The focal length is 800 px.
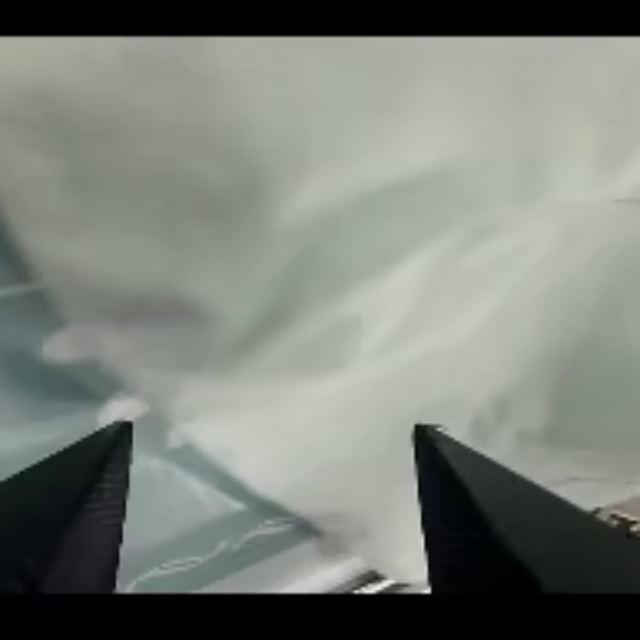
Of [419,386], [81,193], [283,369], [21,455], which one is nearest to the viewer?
[81,193]

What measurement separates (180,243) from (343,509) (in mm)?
146

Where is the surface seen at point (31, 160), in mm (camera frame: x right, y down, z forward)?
(-45, -25, 123)

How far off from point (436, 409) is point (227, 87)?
152 millimetres

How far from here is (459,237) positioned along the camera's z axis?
203mm

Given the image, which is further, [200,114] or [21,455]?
[21,455]

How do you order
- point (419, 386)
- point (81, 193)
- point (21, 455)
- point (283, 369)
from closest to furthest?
point (81, 193) < point (21, 455) < point (283, 369) < point (419, 386)

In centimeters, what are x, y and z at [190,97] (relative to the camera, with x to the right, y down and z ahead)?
(-2.1, -3.7, 13.1)

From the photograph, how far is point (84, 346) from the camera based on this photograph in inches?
6.08

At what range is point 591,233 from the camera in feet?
0.794

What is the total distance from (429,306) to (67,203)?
112 mm

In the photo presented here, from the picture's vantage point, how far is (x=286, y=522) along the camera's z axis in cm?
25.2

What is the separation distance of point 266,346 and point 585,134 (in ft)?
0.320

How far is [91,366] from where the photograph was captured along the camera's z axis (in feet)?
0.522

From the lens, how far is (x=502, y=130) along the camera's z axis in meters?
0.185

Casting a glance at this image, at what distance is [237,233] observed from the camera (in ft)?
0.518

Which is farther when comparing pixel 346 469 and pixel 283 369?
pixel 346 469

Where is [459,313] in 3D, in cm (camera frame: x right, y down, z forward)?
(3.9, -0.2, 22.8)

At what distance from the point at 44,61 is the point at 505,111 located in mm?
105

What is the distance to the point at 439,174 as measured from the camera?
0.596 feet

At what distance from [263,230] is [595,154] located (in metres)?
0.102

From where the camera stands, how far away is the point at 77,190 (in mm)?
131

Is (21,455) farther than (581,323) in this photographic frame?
No
